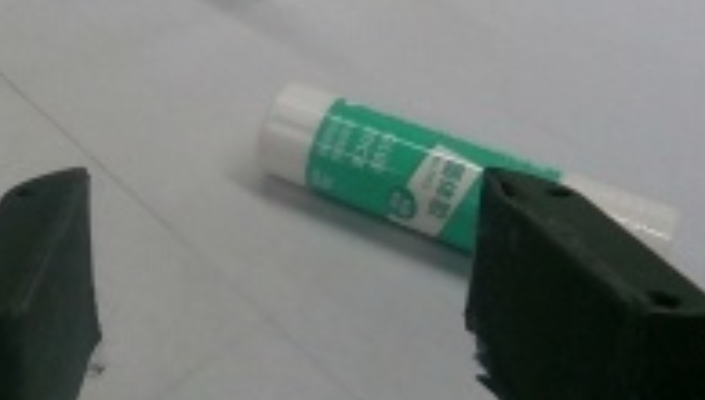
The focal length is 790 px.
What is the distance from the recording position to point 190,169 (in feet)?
0.707

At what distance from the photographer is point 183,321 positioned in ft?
0.588

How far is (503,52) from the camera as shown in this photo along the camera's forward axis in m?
0.272

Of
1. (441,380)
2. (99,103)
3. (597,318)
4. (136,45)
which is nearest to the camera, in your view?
(597,318)

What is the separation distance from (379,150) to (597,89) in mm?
100

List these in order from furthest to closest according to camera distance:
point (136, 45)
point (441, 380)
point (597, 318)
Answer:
point (136, 45) > point (441, 380) > point (597, 318)

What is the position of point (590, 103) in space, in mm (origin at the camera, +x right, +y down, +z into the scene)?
(71, -30, 258)

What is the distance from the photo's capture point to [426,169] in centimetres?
19.2

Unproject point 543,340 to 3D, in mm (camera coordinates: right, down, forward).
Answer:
(20, 15, 91)

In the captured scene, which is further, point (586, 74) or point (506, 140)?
point (586, 74)

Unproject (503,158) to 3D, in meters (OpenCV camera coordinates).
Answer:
(0.035, -0.010, 0.196)

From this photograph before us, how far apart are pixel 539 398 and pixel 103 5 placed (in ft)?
0.745

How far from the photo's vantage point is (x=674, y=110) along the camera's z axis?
0.259 meters

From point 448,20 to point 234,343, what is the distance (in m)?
0.155

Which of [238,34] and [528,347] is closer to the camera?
[528,347]

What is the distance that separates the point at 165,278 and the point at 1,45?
0.117 m

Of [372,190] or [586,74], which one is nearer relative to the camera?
[372,190]

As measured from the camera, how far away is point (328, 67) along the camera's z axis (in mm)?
257

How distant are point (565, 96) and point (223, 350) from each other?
14.1cm

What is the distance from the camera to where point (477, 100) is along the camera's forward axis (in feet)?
0.828

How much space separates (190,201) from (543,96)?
0.117m

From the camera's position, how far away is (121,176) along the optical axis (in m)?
0.210

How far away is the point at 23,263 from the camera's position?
0.242 feet
